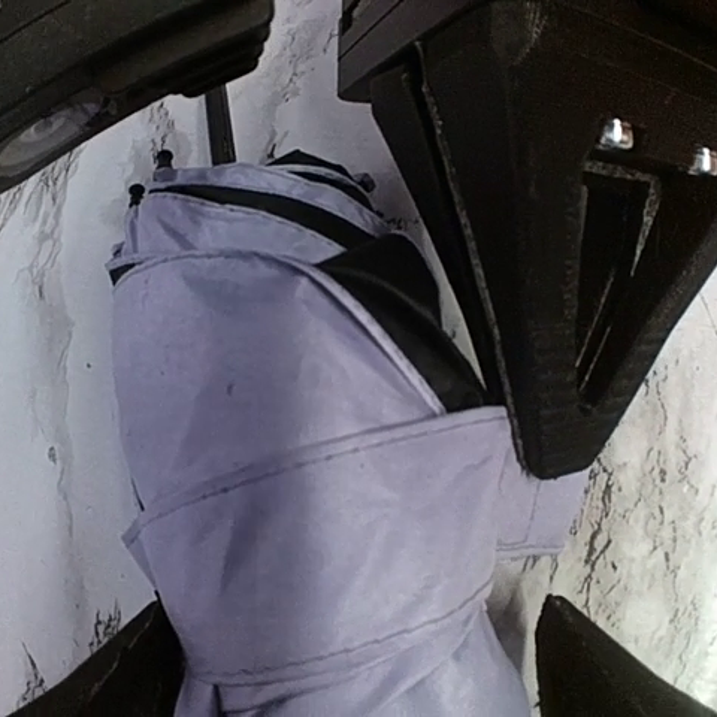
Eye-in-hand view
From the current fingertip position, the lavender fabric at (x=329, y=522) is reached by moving 0.2 inches left, 1.5 inches up and 0.3 inches back.
